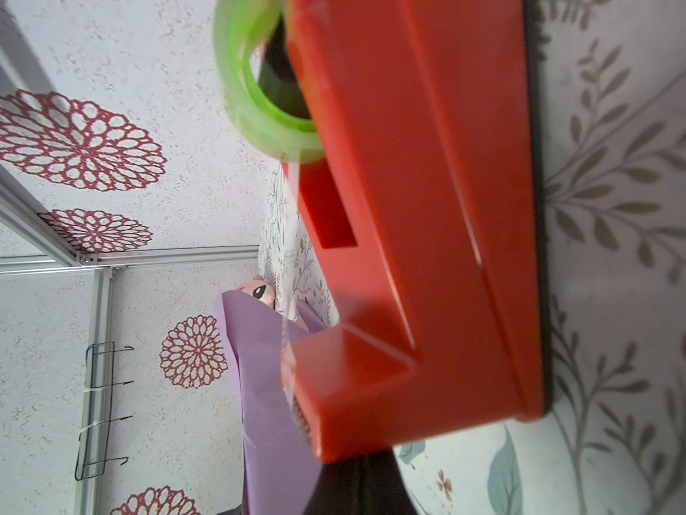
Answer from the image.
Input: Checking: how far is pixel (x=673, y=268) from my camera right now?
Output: 5.4 cm
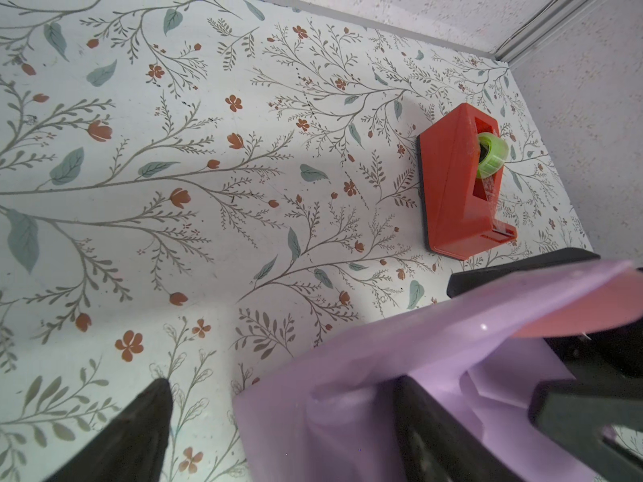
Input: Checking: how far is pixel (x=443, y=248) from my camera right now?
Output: 32.1 cm
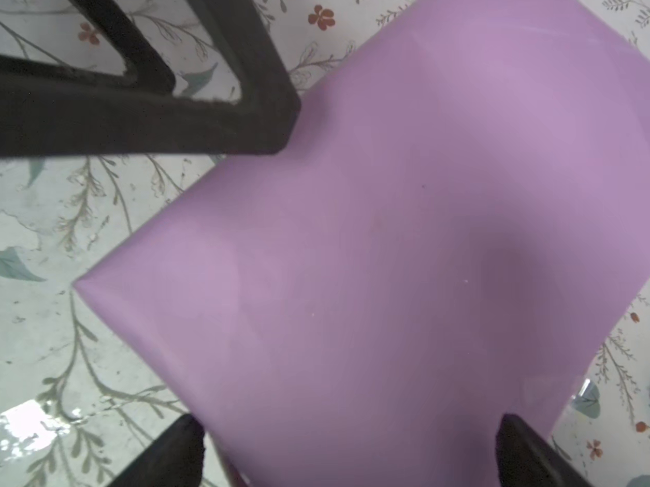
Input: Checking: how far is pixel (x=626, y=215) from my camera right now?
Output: 12.4 cm
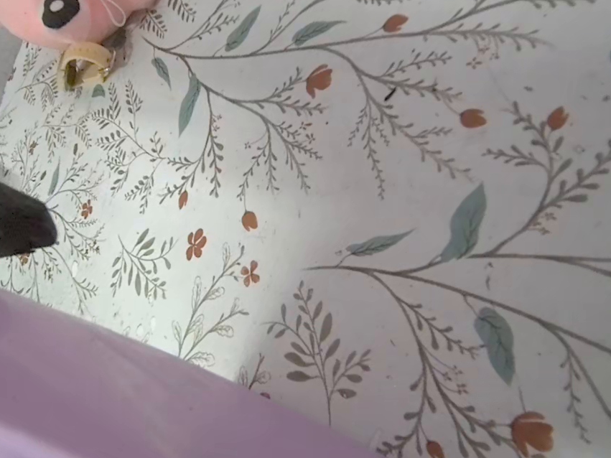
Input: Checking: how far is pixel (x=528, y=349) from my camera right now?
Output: 16.8 cm
